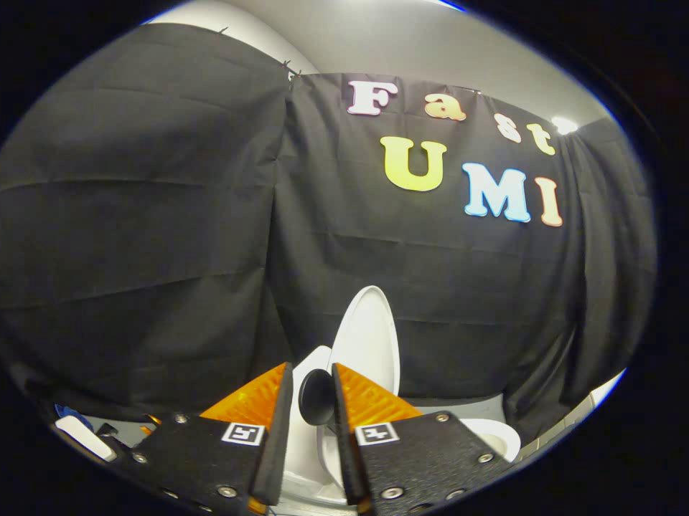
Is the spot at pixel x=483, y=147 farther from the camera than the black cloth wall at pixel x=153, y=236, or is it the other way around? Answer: spot at pixel x=483, y=147
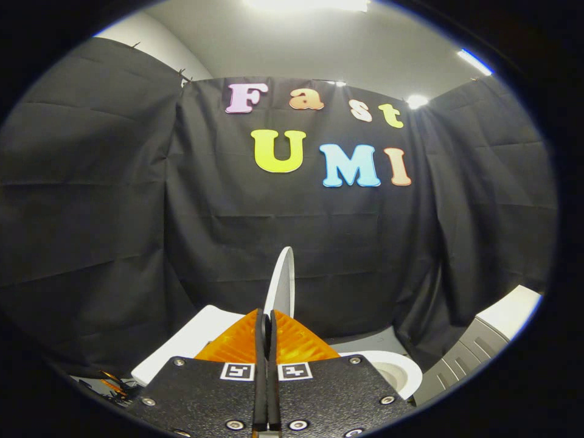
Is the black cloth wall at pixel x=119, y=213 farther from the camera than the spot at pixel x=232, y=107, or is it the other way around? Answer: spot at pixel x=232, y=107
